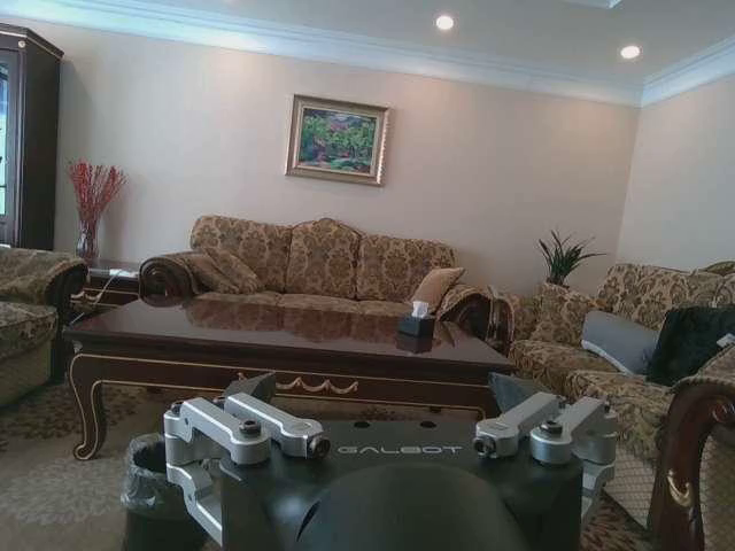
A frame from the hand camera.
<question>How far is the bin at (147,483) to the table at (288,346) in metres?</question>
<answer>Approx. 0.64m</answer>
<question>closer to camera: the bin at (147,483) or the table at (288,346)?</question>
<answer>The bin</answer>
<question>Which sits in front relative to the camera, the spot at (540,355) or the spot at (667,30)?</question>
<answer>The spot at (540,355)</answer>
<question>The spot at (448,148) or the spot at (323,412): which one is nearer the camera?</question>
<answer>The spot at (323,412)</answer>
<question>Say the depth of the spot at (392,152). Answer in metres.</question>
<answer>Approx. 3.71m</answer>
